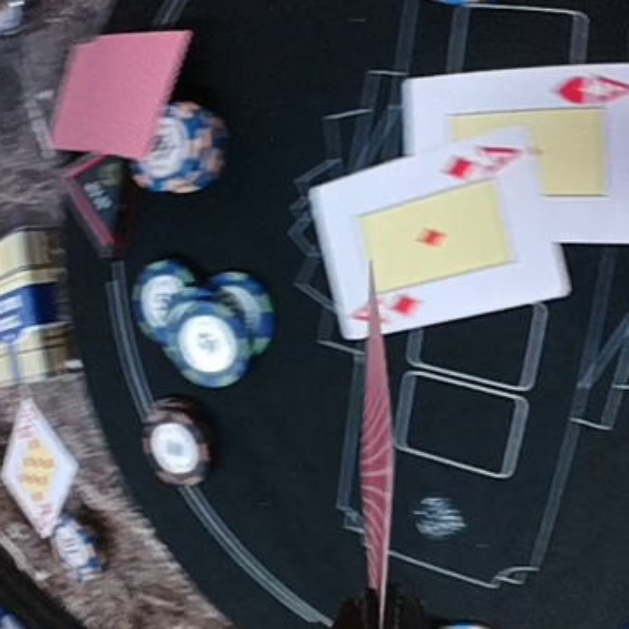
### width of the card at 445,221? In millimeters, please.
62 mm.

